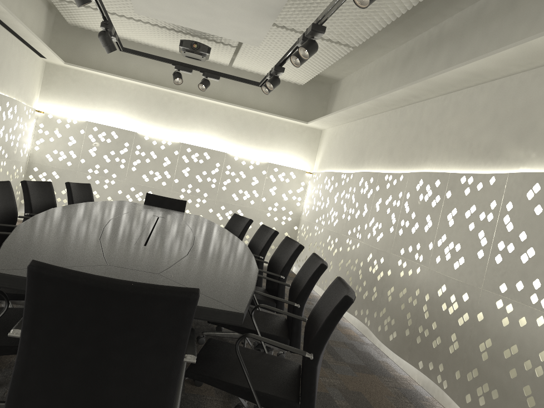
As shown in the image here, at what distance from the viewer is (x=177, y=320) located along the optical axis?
4.11 feet

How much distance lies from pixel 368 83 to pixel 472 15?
1.92 meters

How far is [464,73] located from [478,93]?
0.24 m

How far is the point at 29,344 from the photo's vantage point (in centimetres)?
123

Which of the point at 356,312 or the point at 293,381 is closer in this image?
the point at 293,381

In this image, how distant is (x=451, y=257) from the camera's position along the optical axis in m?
3.04

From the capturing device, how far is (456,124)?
3463 mm

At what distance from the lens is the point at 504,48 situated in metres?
2.62

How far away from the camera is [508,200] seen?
264 cm

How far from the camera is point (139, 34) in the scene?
5.73 metres

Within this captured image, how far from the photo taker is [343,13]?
3.81m

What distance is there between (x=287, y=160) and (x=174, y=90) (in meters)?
1.78

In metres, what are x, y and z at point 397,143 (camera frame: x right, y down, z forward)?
(1.11, -0.54, 4.36)

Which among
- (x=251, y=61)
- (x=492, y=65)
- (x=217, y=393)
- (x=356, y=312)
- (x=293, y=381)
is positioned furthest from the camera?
(x=251, y=61)

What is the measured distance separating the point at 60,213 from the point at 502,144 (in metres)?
2.60

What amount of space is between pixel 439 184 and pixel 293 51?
144 cm

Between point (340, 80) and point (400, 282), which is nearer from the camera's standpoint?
point (400, 282)

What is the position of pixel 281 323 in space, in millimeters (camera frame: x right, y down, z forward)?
(48, 620, 2559)

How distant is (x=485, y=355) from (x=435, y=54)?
2.43 metres

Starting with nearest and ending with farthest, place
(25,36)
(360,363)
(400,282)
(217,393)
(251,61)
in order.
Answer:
(217,393) < (360,363) < (400,282) < (25,36) < (251,61)

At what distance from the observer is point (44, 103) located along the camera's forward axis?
6.24 m

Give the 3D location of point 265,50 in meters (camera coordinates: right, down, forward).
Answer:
(-0.07, -1.64, 5.26)

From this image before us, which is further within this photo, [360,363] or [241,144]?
[241,144]
